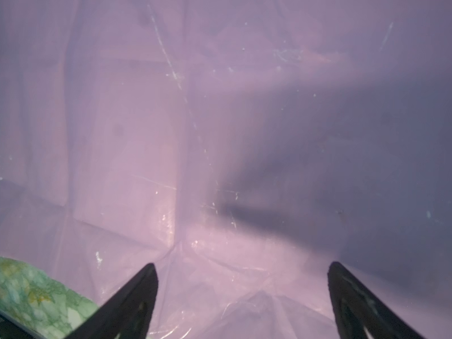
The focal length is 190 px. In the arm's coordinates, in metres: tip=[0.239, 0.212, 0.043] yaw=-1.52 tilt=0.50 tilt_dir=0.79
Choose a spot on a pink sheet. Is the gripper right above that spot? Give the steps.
Pink sheet: pixel (240, 143)
Going straight down, the gripper lands at: (257, 242)
Offset right in the image ≈ -0.009 m
Offset up in the image ≈ 0.061 m
Image right, in the arm's axes = (cos(yaw), sin(yaw)) = (cos(-1.52), sin(-1.52)) = (0.051, -0.999)
Image up, in the arm's axes = (-sin(yaw), cos(yaw)) = (0.999, 0.051)
Move = offset right * image right + offset up * image up = -0.009 * (0.051, -0.999) + 0.061 * (0.999, 0.051) = (0.060, 0.012) m
Goal = tip + move = (0.239, 0.212) + (0.060, 0.012) = (0.299, 0.224) m
Length of the move = sqrt(0.060^2 + 0.012^2) = 0.061 m
Lined up (within 0.02 m)? 0.061 >= 0.02, so no
